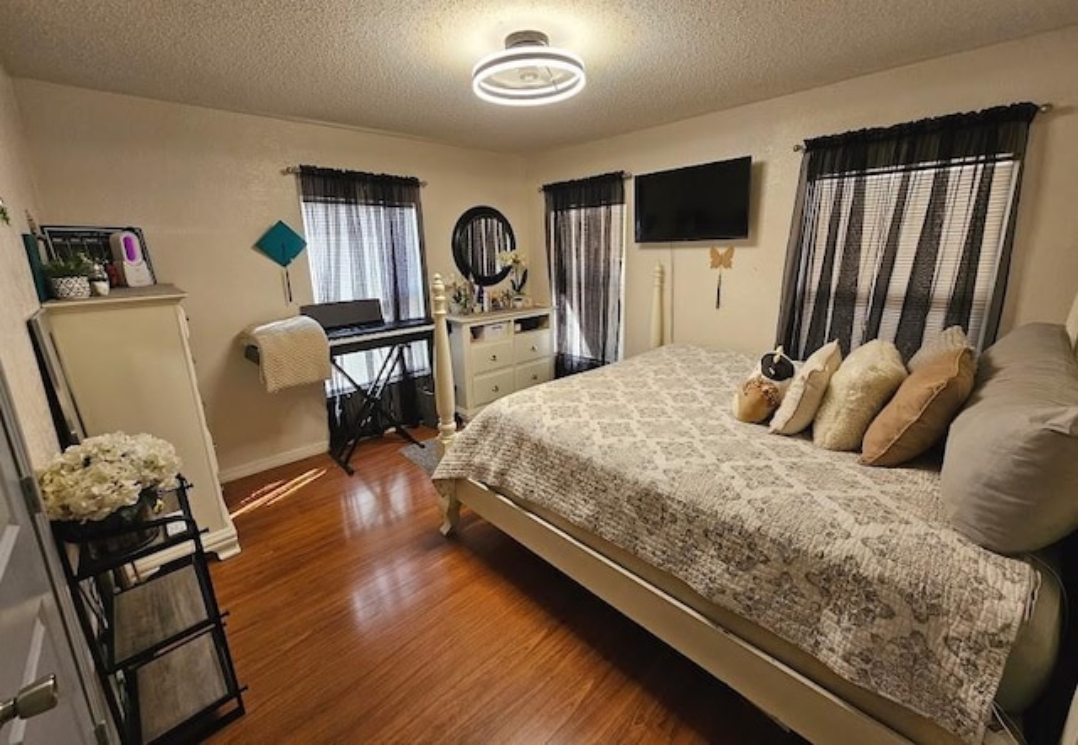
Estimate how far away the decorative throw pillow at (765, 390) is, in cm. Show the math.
Opposite edges: (785, 353), (740, 421)
Actual size ≈ 34.5 cm
Apparent size = √((785 - 740)² + (421 - 353)²) = 82 px
Focal length ≈ 470 px
Distance = focal length × actual size / apparent size = 470 × 34.5 / 82 = 197.7 cm
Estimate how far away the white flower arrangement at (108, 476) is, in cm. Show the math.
Opposite edges: (43, 502), (173, 445)
Actual size ≈ 38.1 cm
Apparent size = √((173 - 43)² + (502 - 445)²) = 142 px
Distance = focal length × actual size / apparent size = 470 × 38.1 / 142 = 126.1 cm
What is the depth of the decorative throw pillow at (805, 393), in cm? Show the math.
Opposite edges: (835, 340), (787, 435)
Actual size ≈ 41.7 cm
Apparent size = √((835 - 787)² + (435 - 340)²) = 106 px
Distance = focal length × actual size / apparent size = 470 × 41.7 / 106 = 184.9 cm
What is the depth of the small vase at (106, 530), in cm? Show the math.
Opposite edges: (56, 534), (161, 496)
Actual size ≈ 31.0 cm
Apparent size = √((161 - 56)² + (534 - 496)²) = 112 px
Distance = focal length × actual size / apparent size = 470 × 31.0 / 112 = 130.1 cm
